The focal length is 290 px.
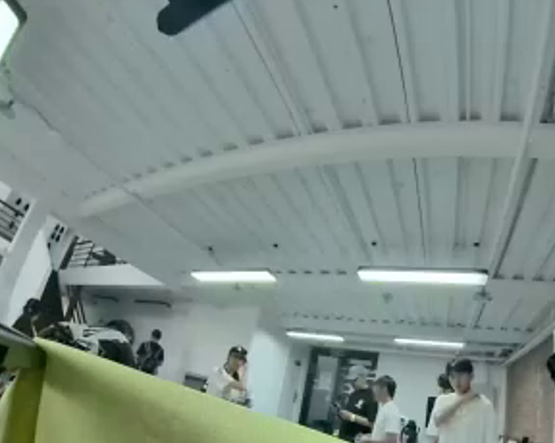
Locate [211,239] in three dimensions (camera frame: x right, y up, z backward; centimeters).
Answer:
(-76.1, -19.3, -350.9)

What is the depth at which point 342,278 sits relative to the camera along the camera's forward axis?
3.408m

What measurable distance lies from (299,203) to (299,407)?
415.8cm

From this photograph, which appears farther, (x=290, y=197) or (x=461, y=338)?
(x=461, y=338)

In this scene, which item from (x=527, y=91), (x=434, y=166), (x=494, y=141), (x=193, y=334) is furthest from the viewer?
(x=193, y=334)

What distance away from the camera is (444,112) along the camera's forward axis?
143.6 centimetres

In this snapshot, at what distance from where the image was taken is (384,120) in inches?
64.34

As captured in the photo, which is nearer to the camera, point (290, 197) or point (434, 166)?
point (434, 166)

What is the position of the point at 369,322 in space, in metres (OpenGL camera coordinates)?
(1.519, -1.694, -4.598)

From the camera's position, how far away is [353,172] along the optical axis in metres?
2.026

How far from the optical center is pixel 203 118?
80.84 inches

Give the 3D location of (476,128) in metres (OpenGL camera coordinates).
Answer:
(1.030, 0.584, -1.394)

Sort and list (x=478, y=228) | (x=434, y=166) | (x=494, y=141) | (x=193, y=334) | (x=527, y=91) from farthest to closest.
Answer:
(x=193, y=334), (x=478, y=228), (x=434, y=166), (x=494, y=141), (x=527, y=91)

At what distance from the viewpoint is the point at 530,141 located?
1.205m

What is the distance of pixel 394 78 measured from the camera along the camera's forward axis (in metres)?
1.416

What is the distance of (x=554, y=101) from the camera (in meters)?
1.066

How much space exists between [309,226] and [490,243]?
1.636 m

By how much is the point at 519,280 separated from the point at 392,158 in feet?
6.957

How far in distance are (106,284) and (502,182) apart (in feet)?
23.041

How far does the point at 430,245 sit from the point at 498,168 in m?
1.047

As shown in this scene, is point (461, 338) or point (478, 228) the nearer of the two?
point (478, 228)

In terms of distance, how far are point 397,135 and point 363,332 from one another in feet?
12.622

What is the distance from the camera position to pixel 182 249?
12.898ft
